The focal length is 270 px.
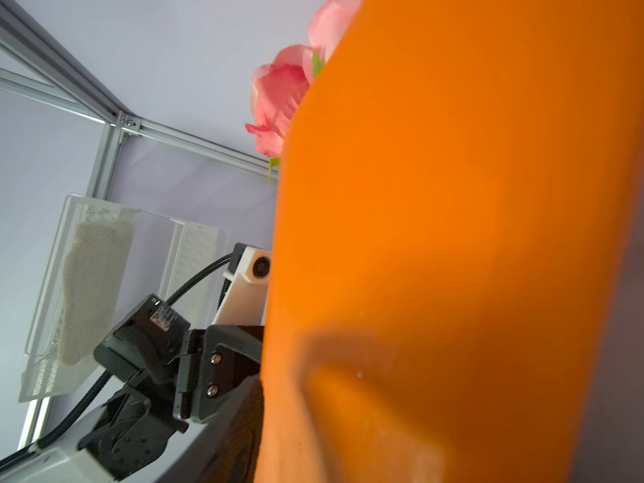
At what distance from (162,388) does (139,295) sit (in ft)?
1.46

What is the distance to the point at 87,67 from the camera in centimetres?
40.8

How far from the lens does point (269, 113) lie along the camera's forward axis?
0.15 meters

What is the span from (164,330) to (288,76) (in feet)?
0.84

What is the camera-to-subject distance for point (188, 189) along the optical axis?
2.166 ft

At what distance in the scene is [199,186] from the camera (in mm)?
665

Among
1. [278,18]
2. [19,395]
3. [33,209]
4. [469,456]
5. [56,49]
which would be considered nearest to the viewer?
[469,456]

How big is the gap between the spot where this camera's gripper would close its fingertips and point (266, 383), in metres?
0.04

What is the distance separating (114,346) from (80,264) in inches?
12.65

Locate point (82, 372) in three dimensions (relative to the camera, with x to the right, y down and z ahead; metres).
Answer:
(-0.437, 0.224, 0.539)

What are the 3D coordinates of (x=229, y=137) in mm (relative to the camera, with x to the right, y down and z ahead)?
(-182, -195, 554)

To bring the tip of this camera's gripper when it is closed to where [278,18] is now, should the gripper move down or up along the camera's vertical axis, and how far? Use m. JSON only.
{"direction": "up", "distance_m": 0.191}

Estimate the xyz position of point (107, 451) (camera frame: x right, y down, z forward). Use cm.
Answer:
(-20.6, 19.0, 28.4)

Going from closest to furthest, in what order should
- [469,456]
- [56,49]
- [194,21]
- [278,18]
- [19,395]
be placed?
[469,456]
[278,18]
[194,21]
[56,49]
[19,395]

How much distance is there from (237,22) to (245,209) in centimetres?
51.2

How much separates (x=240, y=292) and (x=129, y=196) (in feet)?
1.78

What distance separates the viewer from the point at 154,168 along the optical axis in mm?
640

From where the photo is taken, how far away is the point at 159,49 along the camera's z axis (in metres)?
0.29

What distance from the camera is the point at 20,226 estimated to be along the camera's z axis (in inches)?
23.01

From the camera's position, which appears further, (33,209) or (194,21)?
(33,209)

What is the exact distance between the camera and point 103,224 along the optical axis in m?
0.51

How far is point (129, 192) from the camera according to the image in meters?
0.63

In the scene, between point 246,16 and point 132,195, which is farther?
point 132,195

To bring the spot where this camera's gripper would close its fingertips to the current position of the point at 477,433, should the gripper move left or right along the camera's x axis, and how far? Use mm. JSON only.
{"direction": "right", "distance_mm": 38}

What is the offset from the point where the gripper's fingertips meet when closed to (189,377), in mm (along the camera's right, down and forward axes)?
(-107, 50, 124)

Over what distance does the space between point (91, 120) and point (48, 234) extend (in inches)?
9.27

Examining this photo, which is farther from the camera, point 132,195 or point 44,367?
point 132,195
